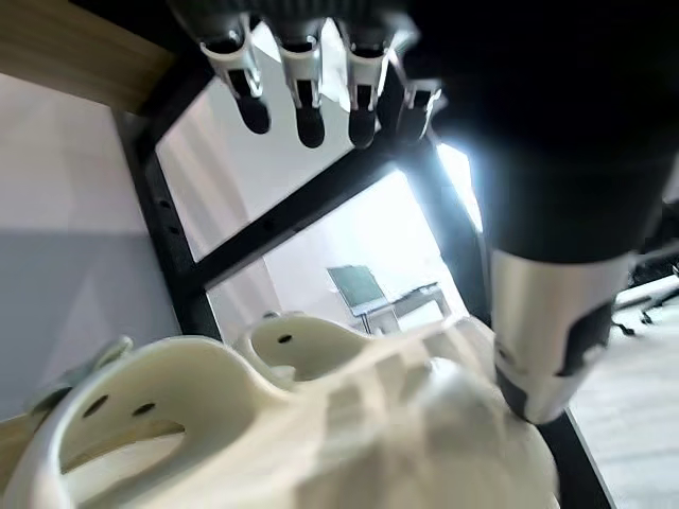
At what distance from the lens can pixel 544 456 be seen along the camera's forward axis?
0.281ft

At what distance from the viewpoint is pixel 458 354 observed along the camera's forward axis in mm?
116

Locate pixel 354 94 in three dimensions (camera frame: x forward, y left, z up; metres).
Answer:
(0.152, -0.004, 0.075)

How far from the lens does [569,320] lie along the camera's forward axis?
0.06 m

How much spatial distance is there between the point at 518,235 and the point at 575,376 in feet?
0.14

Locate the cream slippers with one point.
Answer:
(265, 415)

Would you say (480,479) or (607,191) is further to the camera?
(480,479)

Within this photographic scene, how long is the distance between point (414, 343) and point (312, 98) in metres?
0.12

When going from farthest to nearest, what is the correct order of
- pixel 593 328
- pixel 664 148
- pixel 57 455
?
1. pixel 57 455
2. pixel 593 328
3. pixel 664 148

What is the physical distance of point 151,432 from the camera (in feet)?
0.47

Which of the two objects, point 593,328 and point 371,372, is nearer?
point 593,328

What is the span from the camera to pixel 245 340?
7.19 inches

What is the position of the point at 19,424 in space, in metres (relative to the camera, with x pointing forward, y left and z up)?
(0.146, 0.155, -0.082)

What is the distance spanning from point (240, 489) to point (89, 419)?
7.5 cm

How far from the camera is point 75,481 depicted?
0.12 m

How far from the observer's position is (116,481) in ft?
0.41

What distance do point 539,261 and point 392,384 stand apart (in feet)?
0.23

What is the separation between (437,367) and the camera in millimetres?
107
